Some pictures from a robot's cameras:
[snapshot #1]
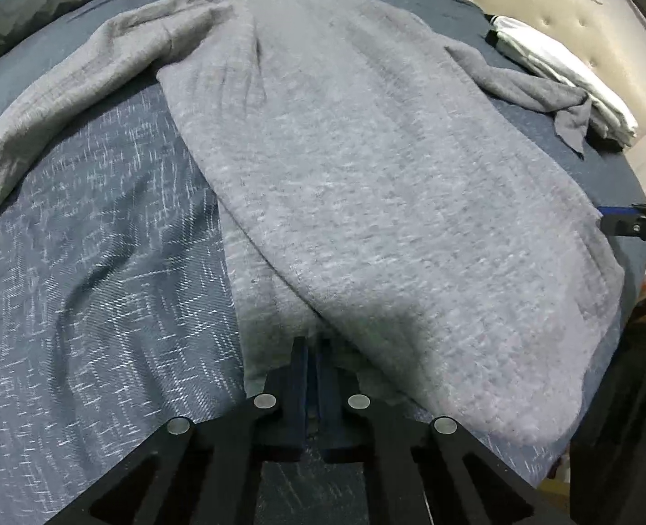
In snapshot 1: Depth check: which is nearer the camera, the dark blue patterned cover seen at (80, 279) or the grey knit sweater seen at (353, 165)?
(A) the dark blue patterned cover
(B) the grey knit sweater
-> A
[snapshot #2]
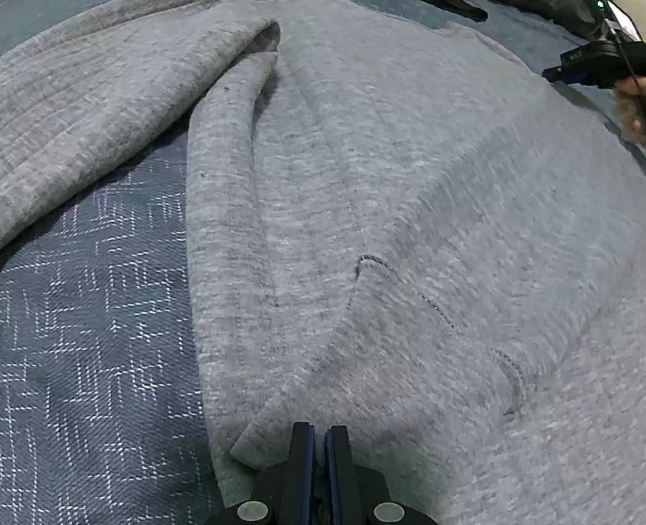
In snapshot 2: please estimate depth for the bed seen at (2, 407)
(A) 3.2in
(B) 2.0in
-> A
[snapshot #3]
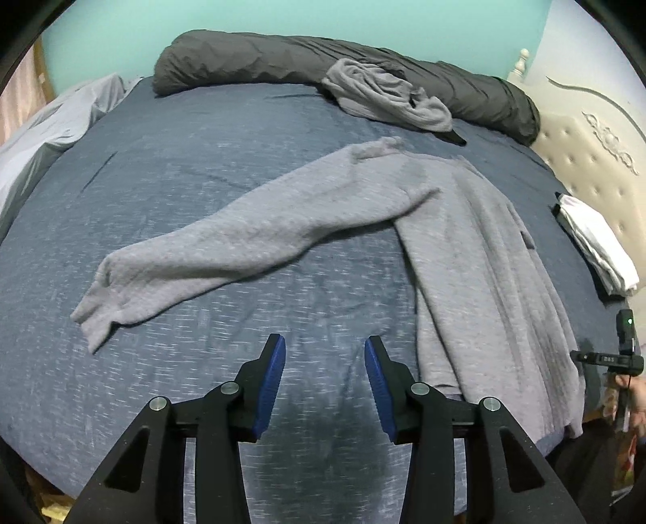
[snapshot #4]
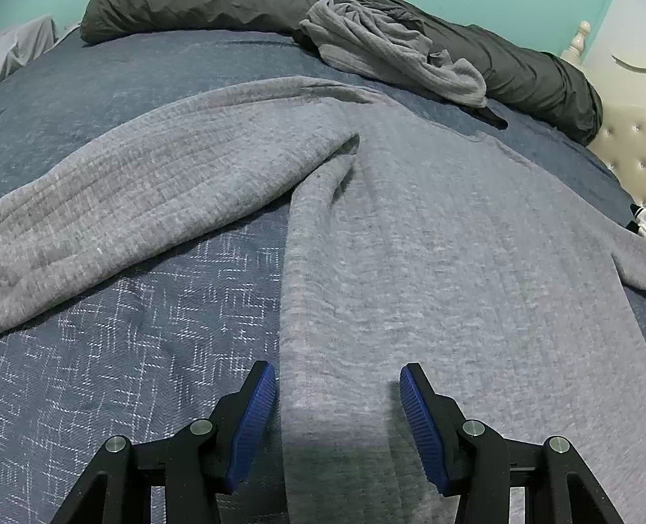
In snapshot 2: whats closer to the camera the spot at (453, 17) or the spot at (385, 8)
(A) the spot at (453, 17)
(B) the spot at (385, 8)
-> B
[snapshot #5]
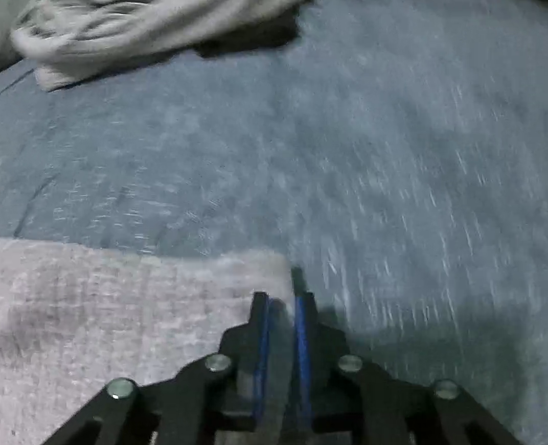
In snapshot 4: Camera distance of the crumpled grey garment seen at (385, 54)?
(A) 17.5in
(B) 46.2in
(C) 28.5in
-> A
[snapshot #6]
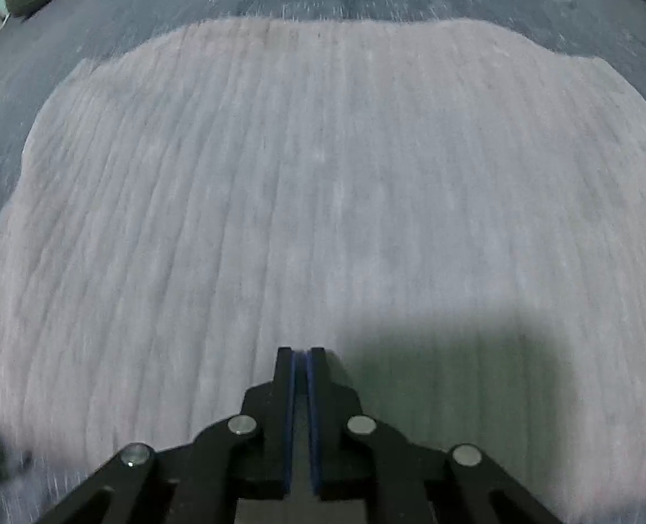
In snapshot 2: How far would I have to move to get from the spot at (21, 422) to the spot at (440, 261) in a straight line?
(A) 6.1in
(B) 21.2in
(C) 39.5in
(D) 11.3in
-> A
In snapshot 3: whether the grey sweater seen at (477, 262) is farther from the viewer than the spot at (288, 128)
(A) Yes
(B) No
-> B
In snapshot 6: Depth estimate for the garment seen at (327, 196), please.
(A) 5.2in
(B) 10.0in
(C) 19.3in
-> A
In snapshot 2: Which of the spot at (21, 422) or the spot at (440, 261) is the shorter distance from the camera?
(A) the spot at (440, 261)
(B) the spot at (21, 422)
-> B
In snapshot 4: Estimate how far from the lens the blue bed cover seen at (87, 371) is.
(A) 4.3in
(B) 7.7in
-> A
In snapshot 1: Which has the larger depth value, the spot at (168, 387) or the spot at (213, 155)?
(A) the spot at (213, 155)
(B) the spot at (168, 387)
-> A
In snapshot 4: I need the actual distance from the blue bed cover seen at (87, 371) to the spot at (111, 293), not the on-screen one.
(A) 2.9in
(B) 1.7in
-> B
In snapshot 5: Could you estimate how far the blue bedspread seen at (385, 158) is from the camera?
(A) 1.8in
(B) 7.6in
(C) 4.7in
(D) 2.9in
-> B
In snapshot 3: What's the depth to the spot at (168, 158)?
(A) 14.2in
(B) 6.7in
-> A
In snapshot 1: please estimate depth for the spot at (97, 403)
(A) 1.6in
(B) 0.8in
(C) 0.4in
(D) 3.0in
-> D
